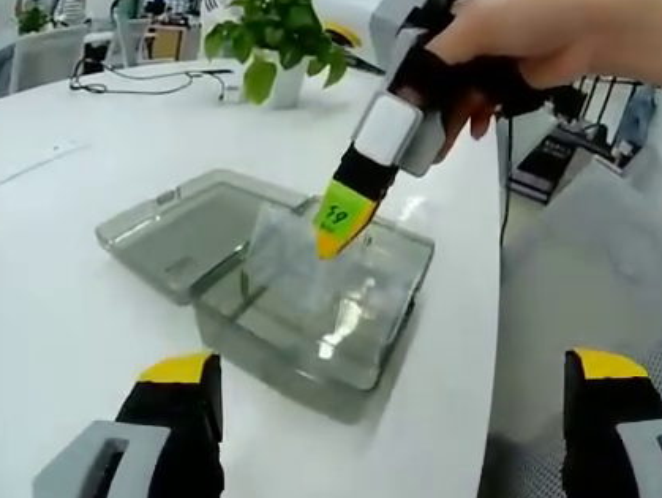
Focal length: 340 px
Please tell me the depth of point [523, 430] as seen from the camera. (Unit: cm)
Point [523, 430] sits about 18.0 cm away.

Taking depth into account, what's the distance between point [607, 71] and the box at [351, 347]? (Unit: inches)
Close to 9.5 in.

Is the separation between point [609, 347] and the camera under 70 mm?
No.

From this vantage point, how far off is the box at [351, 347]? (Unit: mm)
I'd say 227 mm.

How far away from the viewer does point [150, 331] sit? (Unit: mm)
201 mm or so.

